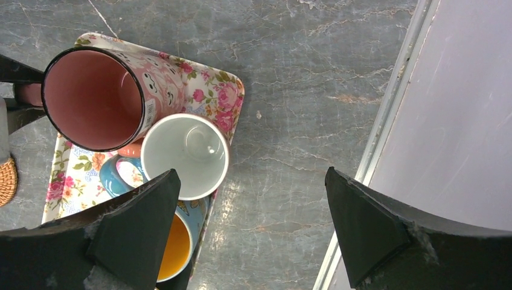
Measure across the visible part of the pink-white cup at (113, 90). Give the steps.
Real size: about 8.7 cm
Edges: (105, 151), (119, 51)
Size in pixels = sqrt((119 - 105)^2 + (151 - 51)^2) = 101 px
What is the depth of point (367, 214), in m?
0.096
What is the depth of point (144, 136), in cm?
24.1
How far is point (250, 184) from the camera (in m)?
0.356
